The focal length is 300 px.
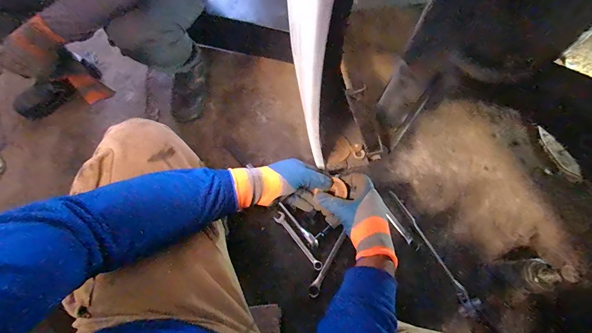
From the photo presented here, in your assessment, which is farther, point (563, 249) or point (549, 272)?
point (563, 249)

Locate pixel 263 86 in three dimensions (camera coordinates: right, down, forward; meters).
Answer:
(-0.108, -0.269, 1.010)

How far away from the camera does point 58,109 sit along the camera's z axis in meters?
0.919

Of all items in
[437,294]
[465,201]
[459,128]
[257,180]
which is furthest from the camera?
[459,128]

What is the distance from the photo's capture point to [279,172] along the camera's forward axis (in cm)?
48.5

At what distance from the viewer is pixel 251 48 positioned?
983 mm

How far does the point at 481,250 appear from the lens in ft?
2.622

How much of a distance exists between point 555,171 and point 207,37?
1091mm

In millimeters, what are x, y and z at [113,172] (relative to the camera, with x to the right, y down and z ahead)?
(-257, 8, 423)

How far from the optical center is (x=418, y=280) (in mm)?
781

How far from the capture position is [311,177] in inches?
19.24

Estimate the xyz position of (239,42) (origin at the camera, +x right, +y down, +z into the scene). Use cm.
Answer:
(-18.2, -39.7, 96.4)

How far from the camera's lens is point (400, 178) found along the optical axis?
855 mm

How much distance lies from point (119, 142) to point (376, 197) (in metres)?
0.404

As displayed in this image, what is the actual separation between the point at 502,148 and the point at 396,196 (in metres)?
0.393

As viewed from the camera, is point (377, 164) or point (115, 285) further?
point (377, 164)

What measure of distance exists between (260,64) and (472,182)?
0.749 meters

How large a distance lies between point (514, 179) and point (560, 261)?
24.5cm

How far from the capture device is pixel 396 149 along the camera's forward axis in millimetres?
871

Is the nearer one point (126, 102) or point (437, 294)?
point (437, 294)

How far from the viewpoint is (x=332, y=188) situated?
0.522 metres

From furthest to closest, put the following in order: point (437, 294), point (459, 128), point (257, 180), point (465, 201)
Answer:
point (459, 128), point (465, 201), point (437, 294), point (257, 180)

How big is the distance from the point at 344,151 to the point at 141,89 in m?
0.764
